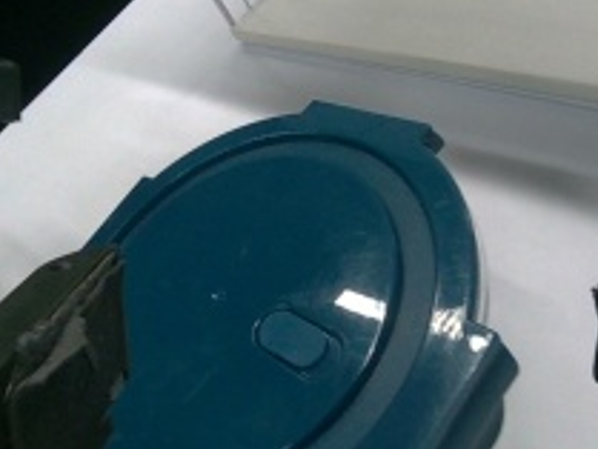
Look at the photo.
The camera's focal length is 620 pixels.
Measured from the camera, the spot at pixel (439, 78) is 29.8 centimetres away.
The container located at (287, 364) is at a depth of 15.6 centimetres.
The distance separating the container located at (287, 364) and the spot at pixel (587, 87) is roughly 16.9 centimetres.
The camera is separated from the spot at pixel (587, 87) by 24.2 centimetres.
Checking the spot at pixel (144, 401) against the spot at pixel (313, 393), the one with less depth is the spot at pixel (313, 393).
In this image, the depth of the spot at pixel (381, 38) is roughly 31.6 centimetres.
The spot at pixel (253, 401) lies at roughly 15.5 centimetres from the camera.
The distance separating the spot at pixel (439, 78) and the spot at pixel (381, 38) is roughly 3.9 centimetres.
